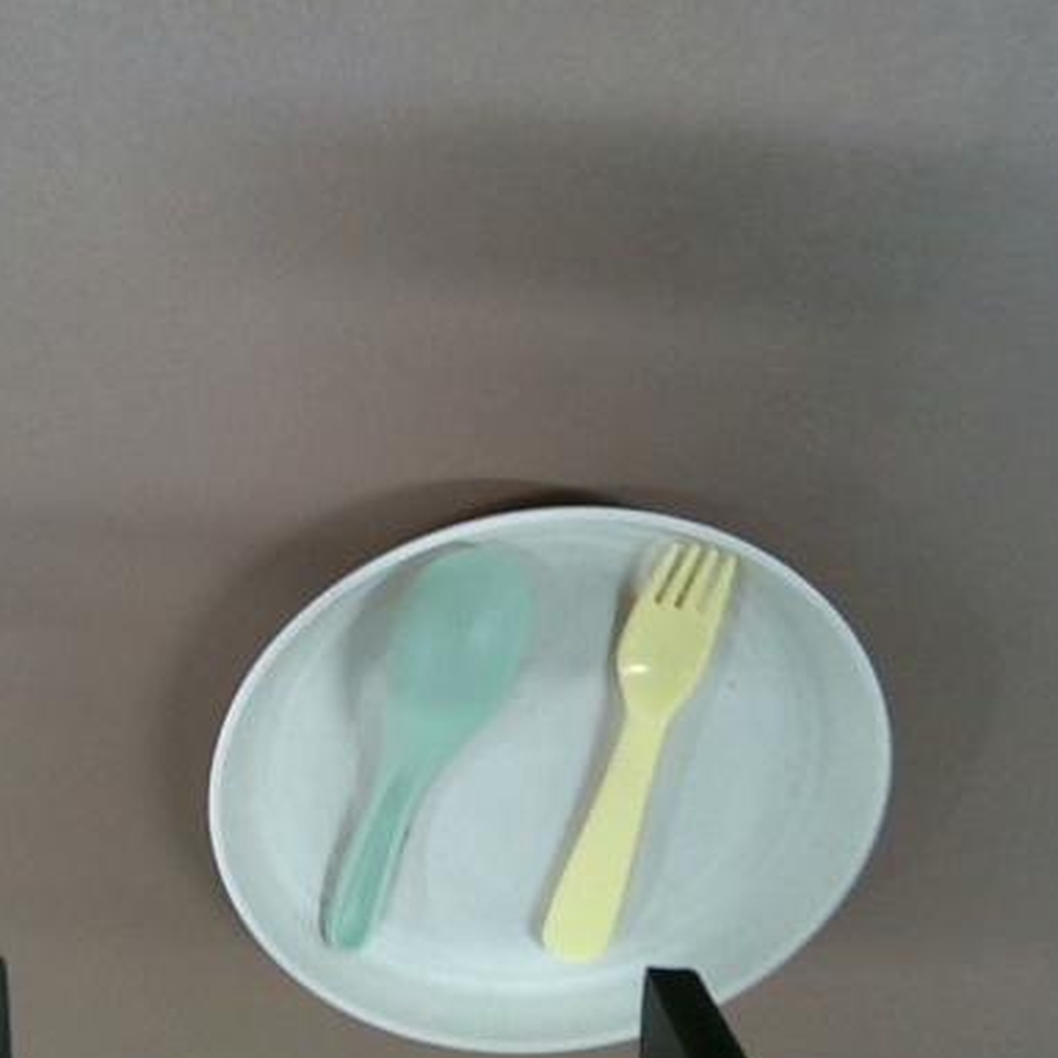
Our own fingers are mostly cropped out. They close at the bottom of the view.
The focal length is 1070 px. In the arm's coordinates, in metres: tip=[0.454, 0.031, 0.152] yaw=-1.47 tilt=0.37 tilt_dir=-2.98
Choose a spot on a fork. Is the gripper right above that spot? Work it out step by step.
Fork: at (642, 747)
Going straight down, the gripper lands at: (341, 613)
Offset right in the image ≈ 0.088 m
Offset up in the image ≈ -0.048 m
Image right, in the arm's axes = (cos(yaw), sin(yaw)) = (cos(-1.47), sin(-1.47)) = (0.101, -0.995)
Image up, in the arm's axes = (-sin(yaw), cos(yaw)) = (0.995, 0.101)
Move = offset right × image right + offset up × image up = 0.088 × (0.101, -0.995) + (-0.048) × (0.995, 0.101) = (-0.039, -0.092) m
Goal = tip + move = (0.454, 0.031) + (-0.039, -0.092) = (0.415, -0.061) m
Distance to move = √((-0.039)² + (-0.092)²) = 0.100 m
Lined up (within 0.02 m)? 0.100 ≥ 0.02, so no
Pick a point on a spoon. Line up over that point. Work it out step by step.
Spoon: at (429, 719)
Going straight down, the gripper lands at: (341, 613)
Offset right in the image ≈ 0.023 m
Offset up in the image ≈ -0.028 m
Image right, in the arm's axes = (cos(yaw), sin(yaw)) = (cos(-1.47), sin(-1.47)) = (0.101, -0.995)
Image up, in the arm's axes = (-sin(yaw), cos(yaw)) = (0.995, 0.101)
Move = offset right × image right + offset up × image up = 0.023 × (0.101, -0.995) + (-0.028) × (0.995, 0.101) = (-0.026, -0.026) m
Goal = tip + move = (0.454, 0.031) + (-0.026, -0.026) = (0.428, 0.005) m
Distance to move = √((-0.026)² + (-0.026)²) = 0.037 m
Lined up before moving (within 0.02 m)? 0.037 ≥ 0.02, so no
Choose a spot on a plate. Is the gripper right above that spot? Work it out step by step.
Plate: at (763, 863)
Going straight down, the gripper lands at: (341, 613)
Offset right in the image ≈ 0.132 m
Offset up in the image ≈ -0.096 m
Image right, in the arm's axes = (cos(yaw), sin(yaw)) = (cos(-1.47), sin(-1.47)) = (0.101, -0.995)
Image up, in the arm's axes = (-sin(yaw), cos(yaw)) = (0.995, 0.101)
Move = offset right × image right + offset up × image up = 0.132 × (0.101, -0.995) + (-0.096) × (0.995, 0.101) = (-0.082, -0.141) m
Goal = tip + move = (0.454, 0.031) + (-0.082, -0.141) = (0.372, -0.110) m
Distance to move = √((-0.082)² + (-0.141)²) = 0.163 m
Lined up (within 0.02 m)? 0.163 ≥ 0.02, so no
